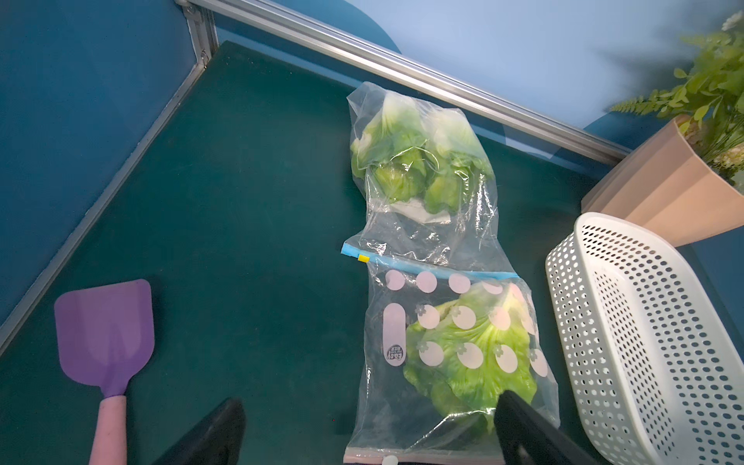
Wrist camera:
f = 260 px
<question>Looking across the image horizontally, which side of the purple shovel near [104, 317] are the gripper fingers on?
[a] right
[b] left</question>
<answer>a</answer>
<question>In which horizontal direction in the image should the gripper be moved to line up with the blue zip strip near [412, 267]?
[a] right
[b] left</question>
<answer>a</answer>
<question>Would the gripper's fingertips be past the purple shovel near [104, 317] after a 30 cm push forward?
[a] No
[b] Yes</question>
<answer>b</answer>
